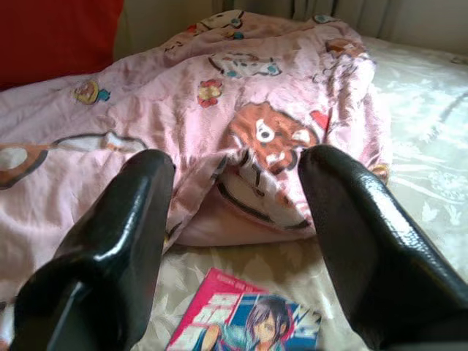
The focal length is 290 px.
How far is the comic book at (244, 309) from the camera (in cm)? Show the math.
Physical span: about 14.6 cm
Edges: (187, 309), (311, 309)
Apparent span = 311 - 187 = 124 px
Distance from the camera = focal length * physical span / apparent span = 290 * 14.6 / 124 = 34.1 cm
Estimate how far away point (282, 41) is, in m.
0.958
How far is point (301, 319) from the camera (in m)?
0.337
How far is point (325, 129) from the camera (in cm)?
63.1
